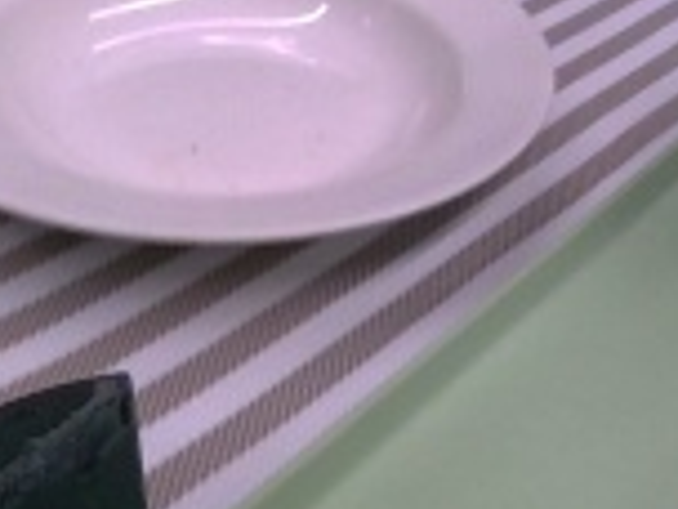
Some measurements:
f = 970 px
the point at x=466, y=24 z-depth = 359 mm
the point at x=381, y=64 z distance from camera = 369 mm
the point at x=189, y=145 depth (from camera) = 330 mm
straight-line distance the point at x=292, y=11 to the point at x=524, y=185 = 120 mm
the point at x=466, y=24 / the point at x=189, y=145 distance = 109 mm
farther from viewpoint the point at x=292, y=11 vs the point at x=524, y=185 = the point at x=292, y=11
